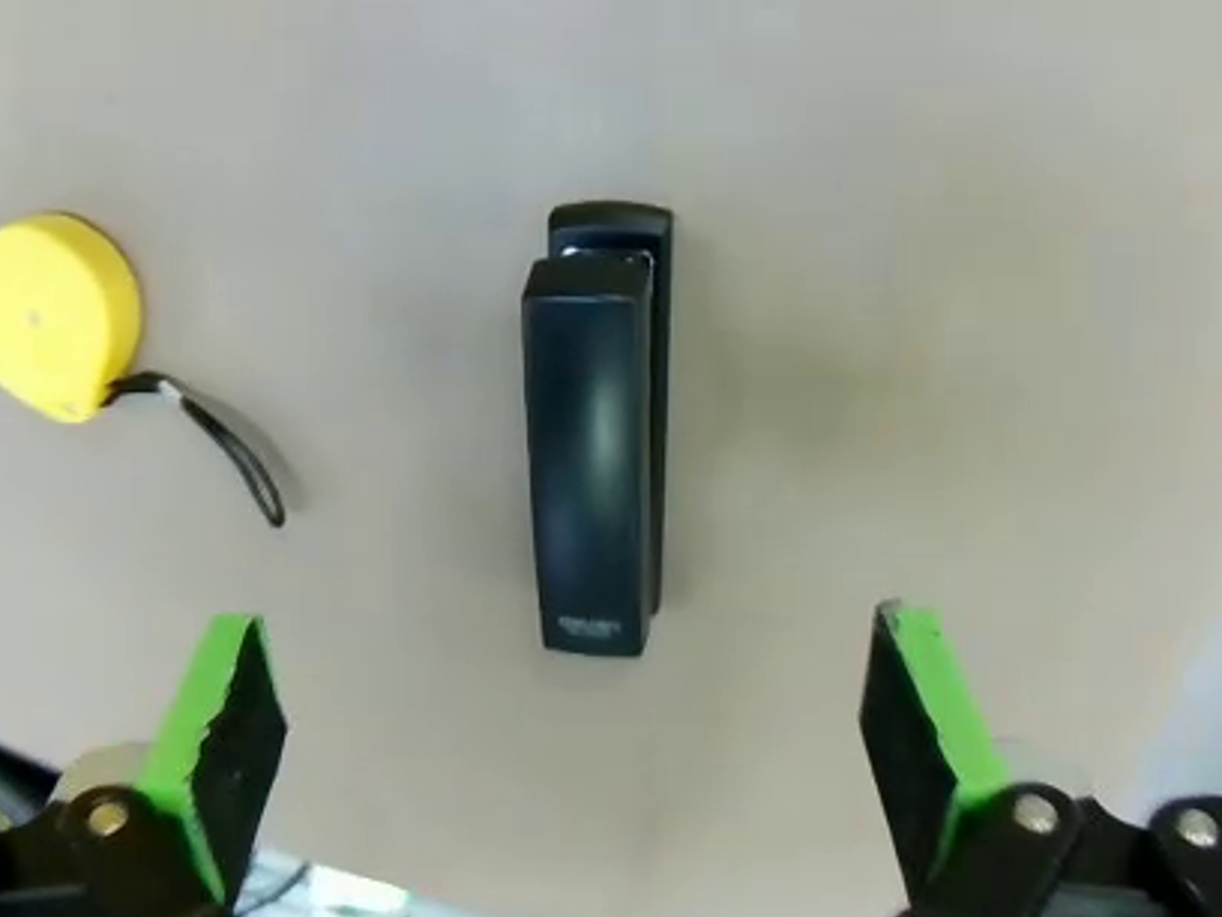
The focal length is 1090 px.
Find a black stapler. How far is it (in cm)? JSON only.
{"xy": [597, 430], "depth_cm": 24.9}
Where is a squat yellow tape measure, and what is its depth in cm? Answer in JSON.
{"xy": [49, 322], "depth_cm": 30.5}
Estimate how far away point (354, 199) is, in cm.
30.1
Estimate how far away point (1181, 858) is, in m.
0.08
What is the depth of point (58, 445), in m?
0.34
